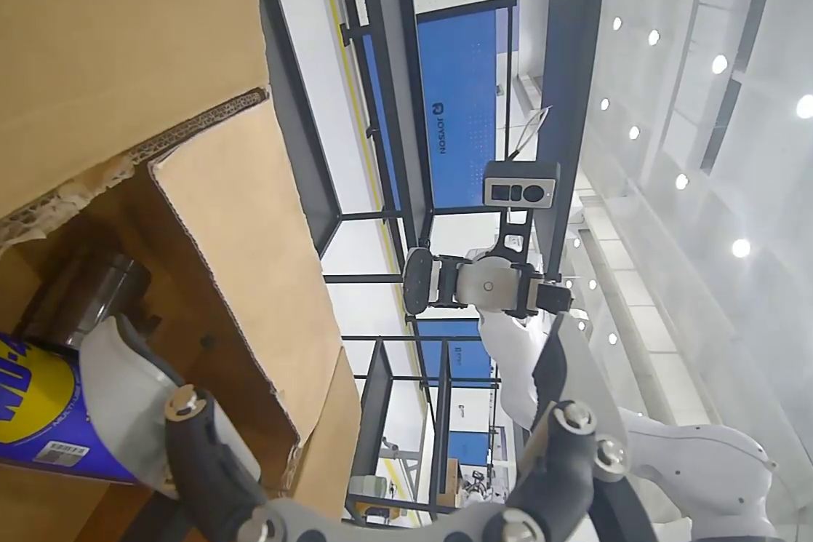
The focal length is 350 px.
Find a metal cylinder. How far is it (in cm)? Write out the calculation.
Position in the image: (102, 284)
Endpoints: (43, 341), (129, 257)
Apparent size = sqrt((129 - 43)**2 + (341 - 257)**2) = 120 px
Actual size ~ 7.1 cm
Distance from the camera = focal length * actual size / apparent size = 350 * 7.1 / 120 = 20.7 cm
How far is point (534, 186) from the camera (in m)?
0.310
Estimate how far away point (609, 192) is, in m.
5.671
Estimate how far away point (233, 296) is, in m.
0.184
